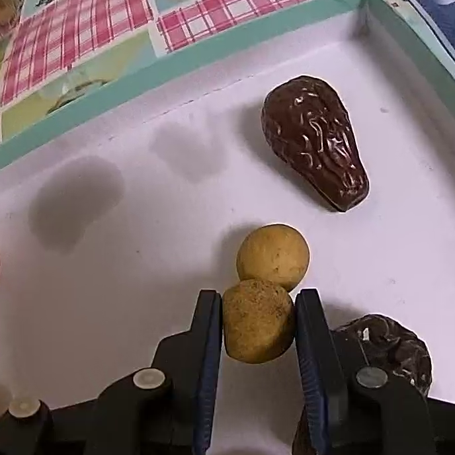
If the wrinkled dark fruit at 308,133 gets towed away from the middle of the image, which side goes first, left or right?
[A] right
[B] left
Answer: [A] right
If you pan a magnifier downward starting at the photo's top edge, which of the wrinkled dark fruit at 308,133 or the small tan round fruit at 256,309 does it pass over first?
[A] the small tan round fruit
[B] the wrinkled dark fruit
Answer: [B] the wrinkled dark fruit
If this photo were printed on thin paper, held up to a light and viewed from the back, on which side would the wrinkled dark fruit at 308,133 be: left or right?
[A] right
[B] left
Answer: [B] left
